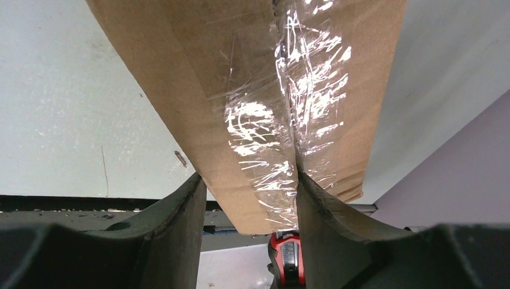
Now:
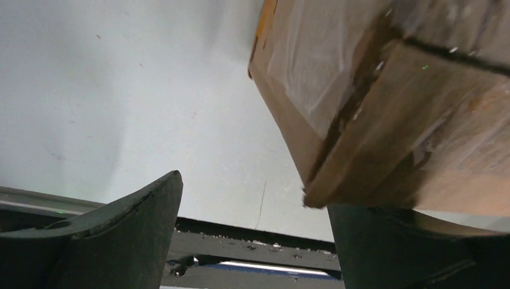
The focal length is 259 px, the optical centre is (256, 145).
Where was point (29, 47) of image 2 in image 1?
out of view
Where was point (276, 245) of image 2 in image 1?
[137, 210]
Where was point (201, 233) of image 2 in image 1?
[36, 210]
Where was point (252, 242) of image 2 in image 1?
[107, 211]
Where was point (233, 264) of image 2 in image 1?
hidden
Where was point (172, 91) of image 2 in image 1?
out of view
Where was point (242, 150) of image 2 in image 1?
[57, 112]
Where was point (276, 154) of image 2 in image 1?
[104, 116]
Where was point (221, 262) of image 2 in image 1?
hidden
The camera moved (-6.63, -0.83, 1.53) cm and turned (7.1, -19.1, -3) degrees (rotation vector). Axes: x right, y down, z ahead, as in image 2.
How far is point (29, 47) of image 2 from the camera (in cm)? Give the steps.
Match in image 1: out of view, so can't triangulate
Depth ~ 15.2 cm
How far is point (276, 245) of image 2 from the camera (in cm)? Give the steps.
Match in image 1: (137, 210)
Lens distortion: small
Corrected for the turn = (137, 210) rotated by (-7.1, 19.1, 3) degrees = (225, 234)
Shift in x = 225 - 276 = -51 px
Pixels from centre = 225 - 256 = -31 px
Depth = (focal length * move right - pixels from centre * move ahead) / shift = (259 * (-6.63) - (-31) * 1.53) / (-51) = (-1717.17 - (-47.43)) / (-51) = -1669.74 / (-51) = 32.7 cm
